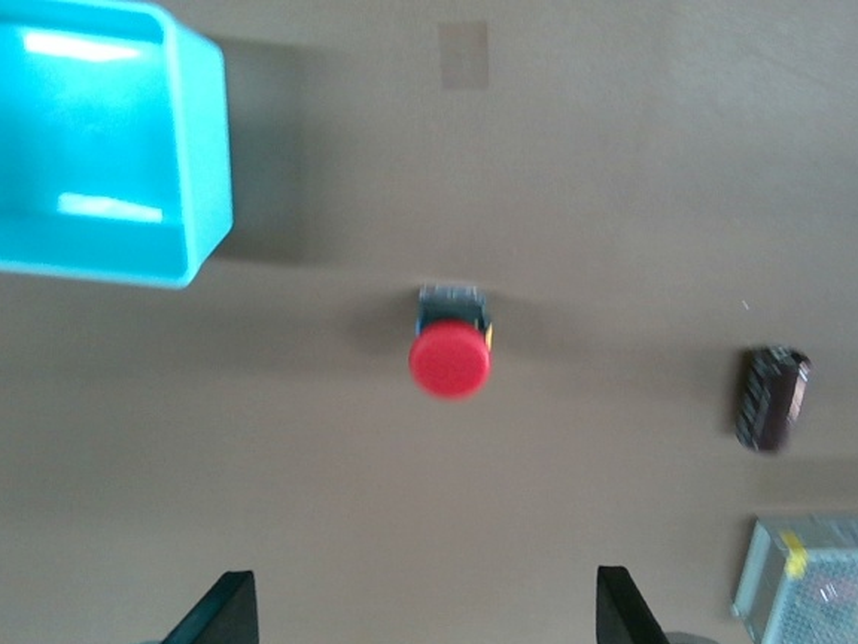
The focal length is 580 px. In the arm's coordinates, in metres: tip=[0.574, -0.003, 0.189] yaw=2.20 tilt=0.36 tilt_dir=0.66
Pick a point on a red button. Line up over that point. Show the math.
Red button: at (450, 358)
Spot straight below the gripper: (441, 375)
Gap right in the image: about 0.005 m
Gap up in the image: about 0.009 m
Image right, in the arm's axes = (cos(yaw), sin(yaw)) = (cos(2.20), sin(2.20)) = (-0.589, 0.808)
Image up, in the arm's axes = (-sin(yaw), cos(yaw)) = (-0.808, -0.589)
Move = gap right * image right + gap up * image up = 0.005 * (-0.589, 0.808) + 0.009 * (-0.808, -0.589) = (-0.010, -0.001) m
Target = tip + move = (0.574, -0.003) + (-0.010, -0.001) = (0.564, -0.004) m
Distance to move = sqrt((-0.010)^2 + (-0.001)^2) = 0.010 m
Lined up to begin with (within 0.02 m)? 0.010 < 0.02, so yes
